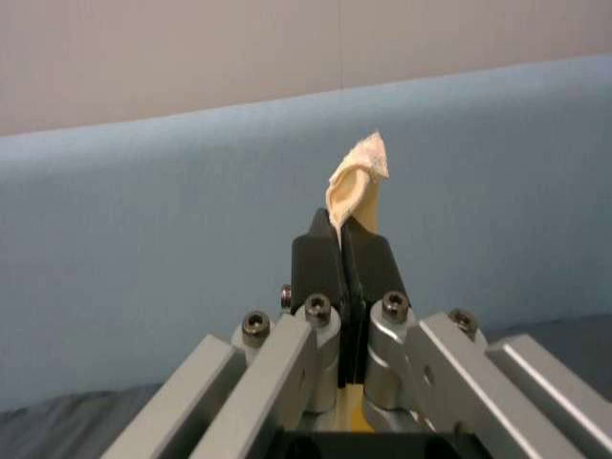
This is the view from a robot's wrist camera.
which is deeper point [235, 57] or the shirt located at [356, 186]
point [235, 57]

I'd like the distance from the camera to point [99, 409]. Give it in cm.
53.8 cm

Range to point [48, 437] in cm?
49.9 cm

